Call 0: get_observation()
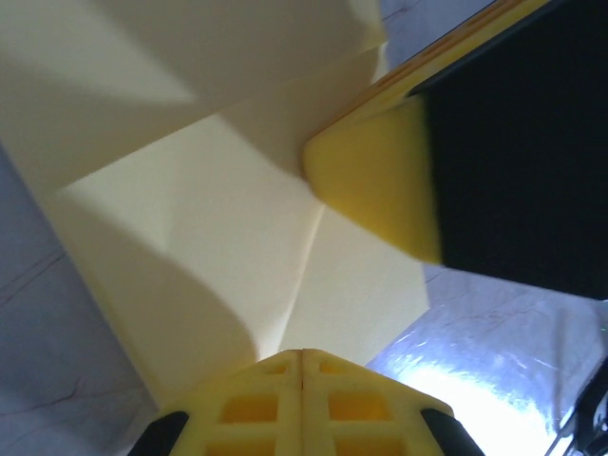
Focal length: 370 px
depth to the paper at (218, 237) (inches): 3.5
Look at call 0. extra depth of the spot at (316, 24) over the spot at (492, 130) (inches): 1.3
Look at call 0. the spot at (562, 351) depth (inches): 9.5
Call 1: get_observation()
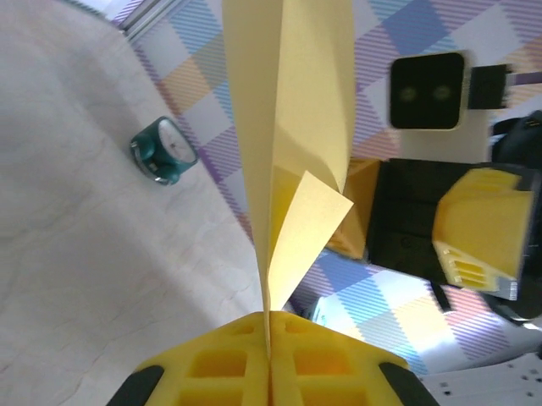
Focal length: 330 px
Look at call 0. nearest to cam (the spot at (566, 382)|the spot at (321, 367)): spot at (321, 367)
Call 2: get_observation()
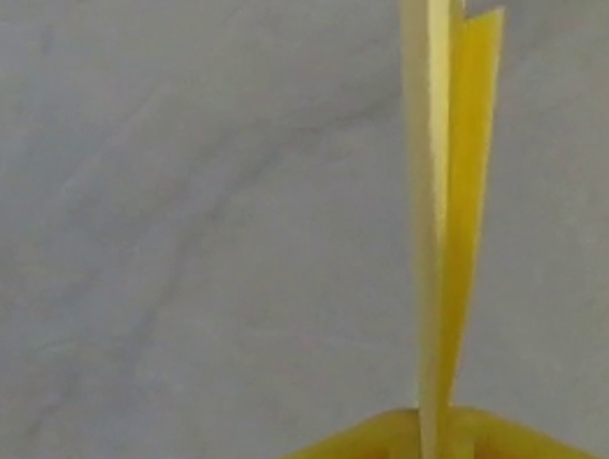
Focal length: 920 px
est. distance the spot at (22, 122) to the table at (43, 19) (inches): 1.4
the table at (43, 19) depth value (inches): 12.5
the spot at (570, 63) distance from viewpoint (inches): 8.0
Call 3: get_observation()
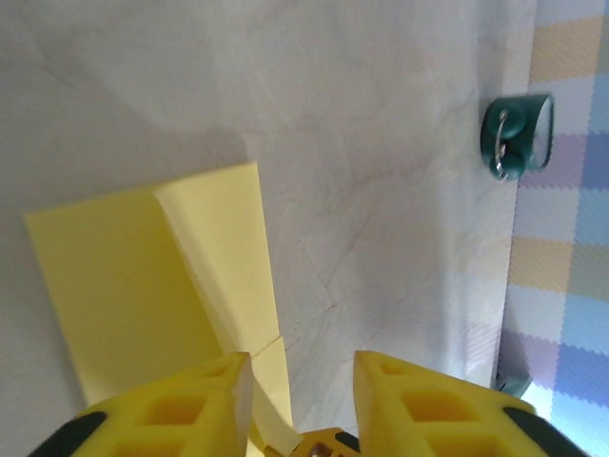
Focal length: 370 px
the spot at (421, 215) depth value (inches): 13.0
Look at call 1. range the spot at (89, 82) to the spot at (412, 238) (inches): 19.1
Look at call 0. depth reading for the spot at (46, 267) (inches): 2.7
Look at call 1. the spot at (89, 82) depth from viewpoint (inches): 18.8
